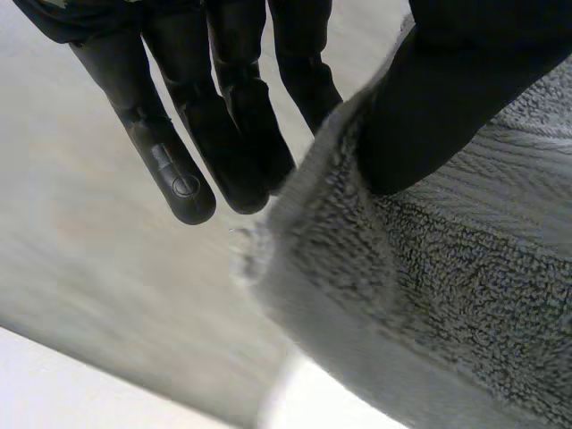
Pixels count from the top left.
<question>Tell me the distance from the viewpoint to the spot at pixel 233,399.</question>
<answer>59.8 cm</answer>
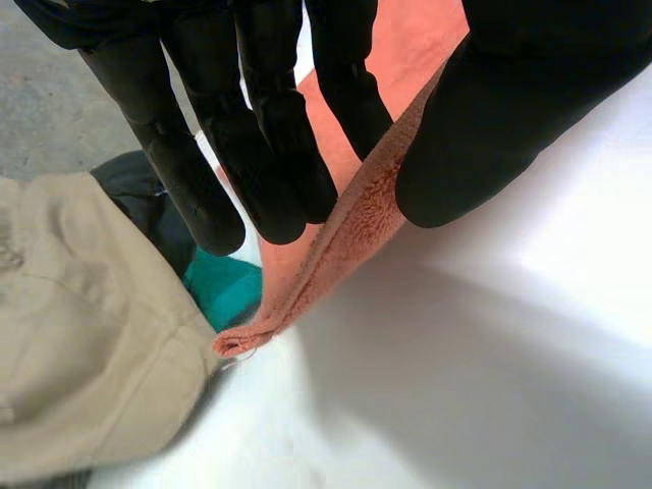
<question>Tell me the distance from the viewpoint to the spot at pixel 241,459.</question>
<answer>20.3 cm</answer>
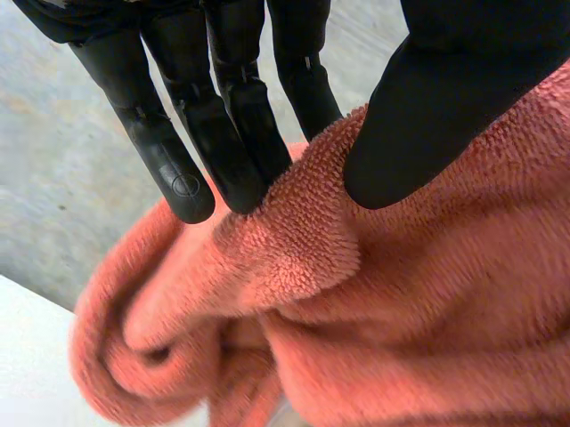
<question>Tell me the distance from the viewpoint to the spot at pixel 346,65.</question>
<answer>52.4 cm</answer>
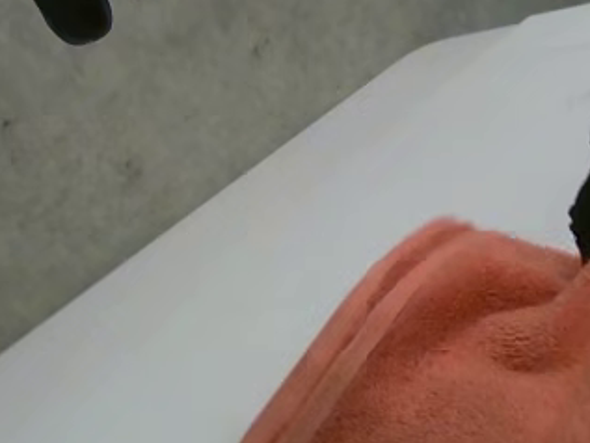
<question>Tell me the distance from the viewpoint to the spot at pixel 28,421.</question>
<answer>51.6 cm</answer>
